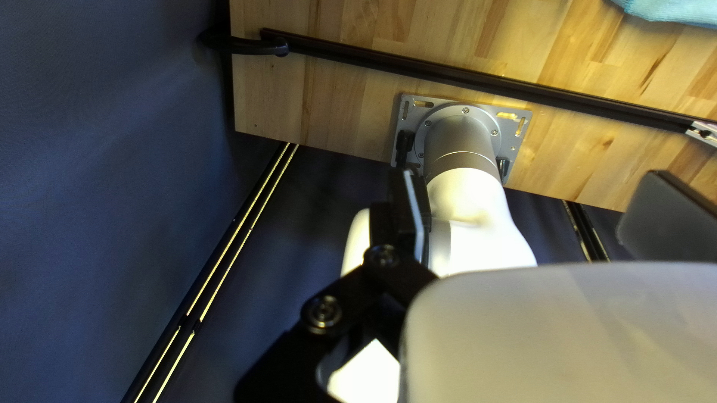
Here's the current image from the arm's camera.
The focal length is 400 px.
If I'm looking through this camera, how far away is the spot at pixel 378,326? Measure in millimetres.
about 106 millimeters

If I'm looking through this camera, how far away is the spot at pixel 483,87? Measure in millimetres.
about 532 millimeters

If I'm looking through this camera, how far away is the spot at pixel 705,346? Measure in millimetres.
about 64 millimeters

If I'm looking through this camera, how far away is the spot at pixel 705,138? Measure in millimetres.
about 519 millimeters

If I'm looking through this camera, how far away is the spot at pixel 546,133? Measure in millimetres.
about 563 millimeters

